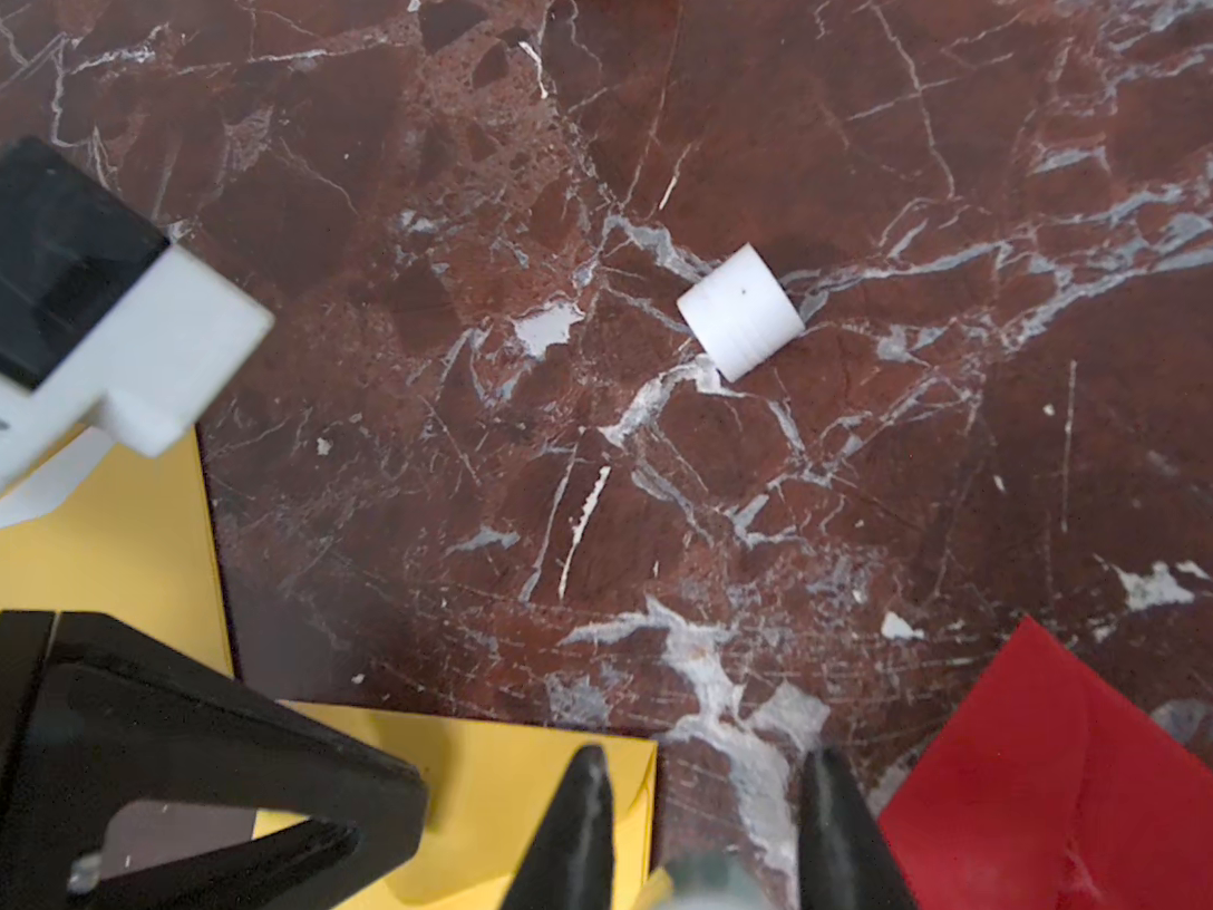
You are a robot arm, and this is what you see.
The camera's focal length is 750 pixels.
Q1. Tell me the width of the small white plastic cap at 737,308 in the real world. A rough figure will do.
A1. 2 cm.

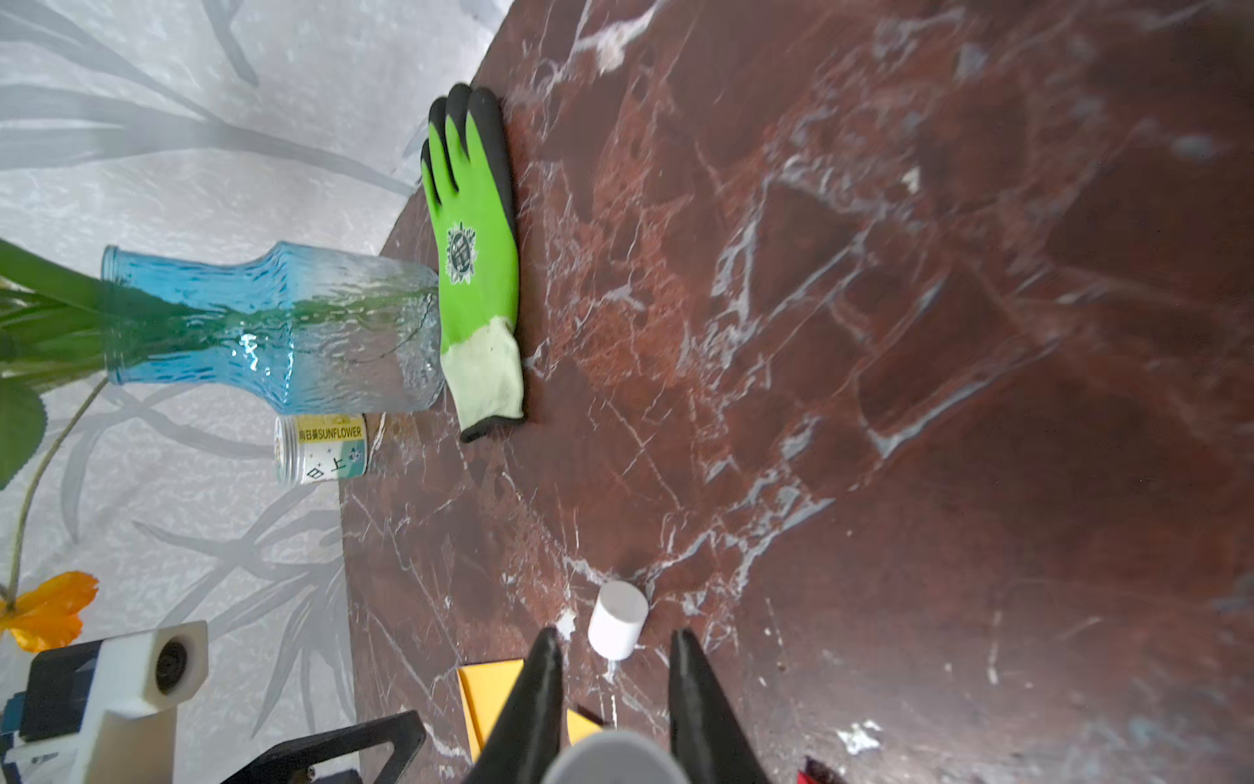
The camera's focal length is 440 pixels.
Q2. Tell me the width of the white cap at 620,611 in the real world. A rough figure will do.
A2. 2 cm.

